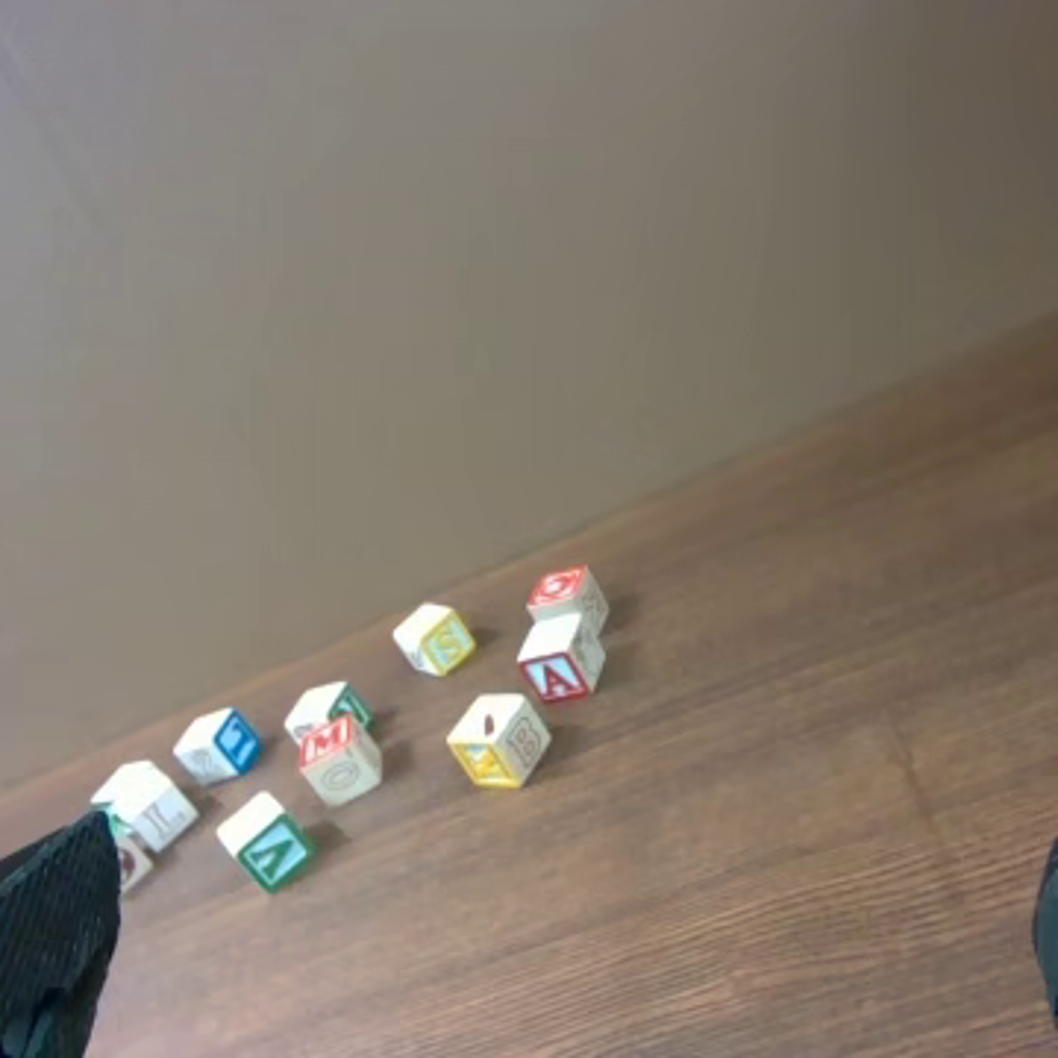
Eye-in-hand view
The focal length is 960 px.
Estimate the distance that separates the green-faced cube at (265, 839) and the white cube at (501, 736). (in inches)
4.9 in
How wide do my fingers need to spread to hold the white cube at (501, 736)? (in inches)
1.6 in
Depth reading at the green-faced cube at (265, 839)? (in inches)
17.4 in
